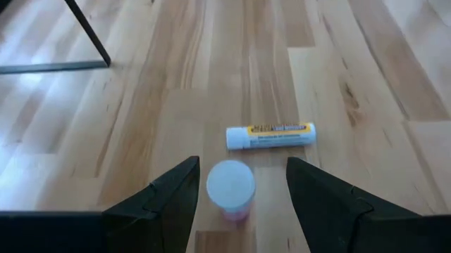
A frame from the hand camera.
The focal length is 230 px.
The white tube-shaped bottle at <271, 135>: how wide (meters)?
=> 0.018 meters
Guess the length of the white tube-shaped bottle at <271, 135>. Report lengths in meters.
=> 0.074 meters
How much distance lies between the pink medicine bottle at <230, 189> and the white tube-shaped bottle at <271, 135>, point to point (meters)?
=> 0.080 meters
